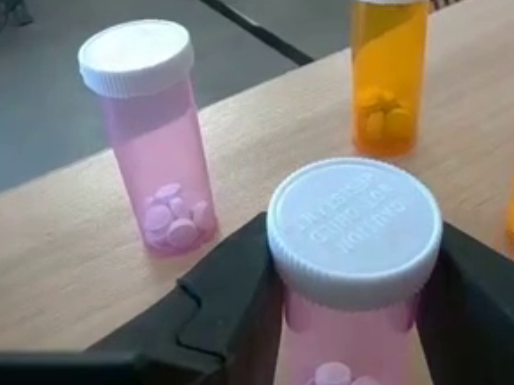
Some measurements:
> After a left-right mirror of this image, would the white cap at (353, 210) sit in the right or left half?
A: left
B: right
A
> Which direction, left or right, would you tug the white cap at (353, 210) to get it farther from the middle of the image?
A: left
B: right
B
